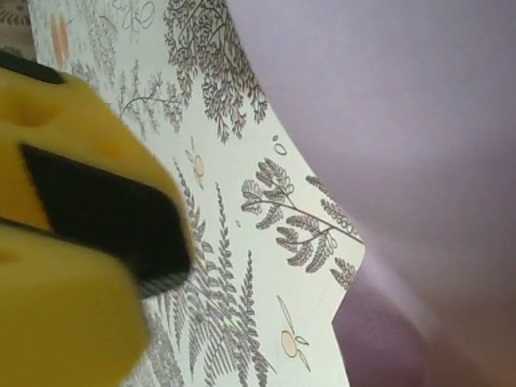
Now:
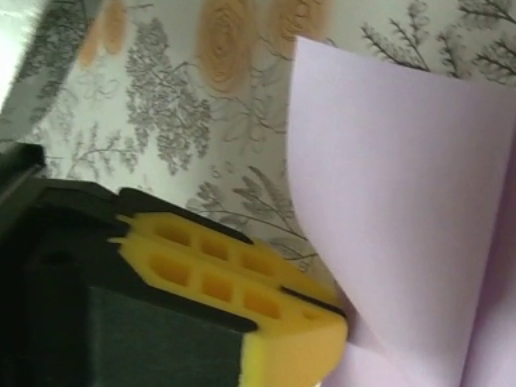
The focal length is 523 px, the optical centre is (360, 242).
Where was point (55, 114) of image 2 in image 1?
[98, 49]
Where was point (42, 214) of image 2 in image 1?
moved
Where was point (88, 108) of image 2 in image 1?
[127, 42]
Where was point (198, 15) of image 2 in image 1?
out of view
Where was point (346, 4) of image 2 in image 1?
out of view
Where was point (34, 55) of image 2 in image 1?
moved
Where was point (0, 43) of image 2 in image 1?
moved
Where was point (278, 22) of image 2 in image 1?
out of view
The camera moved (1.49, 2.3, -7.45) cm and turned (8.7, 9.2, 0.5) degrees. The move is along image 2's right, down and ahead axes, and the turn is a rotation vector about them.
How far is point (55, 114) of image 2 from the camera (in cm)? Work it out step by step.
Match in image 1: (98, 49)
Lens distortion: small
With the camera's turn undone = (98, 49) rotated by (-8.7, -9.2, -0.5) degrees = (-3, 124)
Disparity in x = -3 - 55 = -58 px
Pixels from centre = -3 - 360 = -363 px
Depth = (focal length × move right - pixels from centre × move ahead) / disparity = (523 × 1.49 - (-363) × (-7.45)) / (-58) = (779.27 - 2704.35) / (-58) = -1925.08 / (-58) = 33.2 cm
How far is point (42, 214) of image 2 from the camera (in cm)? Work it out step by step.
Match in image 1: it moved, so can't triangulate
Depth by eye ≈ 12.0 cm
